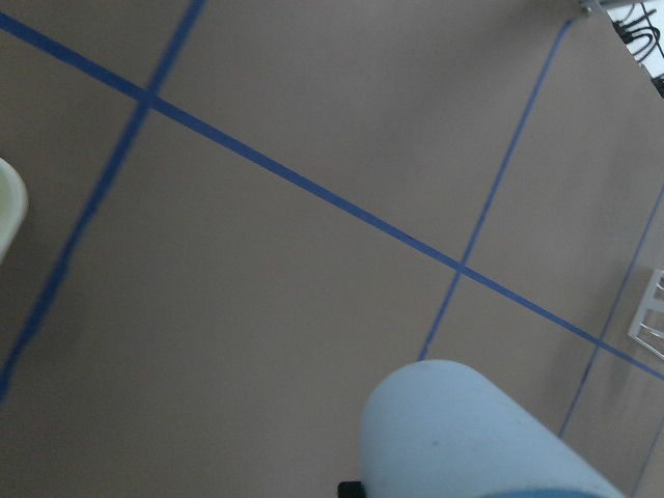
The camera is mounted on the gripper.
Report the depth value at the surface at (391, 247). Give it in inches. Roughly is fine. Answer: 21 inches
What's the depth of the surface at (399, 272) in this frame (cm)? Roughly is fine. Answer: 53 centimeters
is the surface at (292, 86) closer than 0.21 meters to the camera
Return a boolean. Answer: False
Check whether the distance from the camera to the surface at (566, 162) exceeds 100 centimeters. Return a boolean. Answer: False
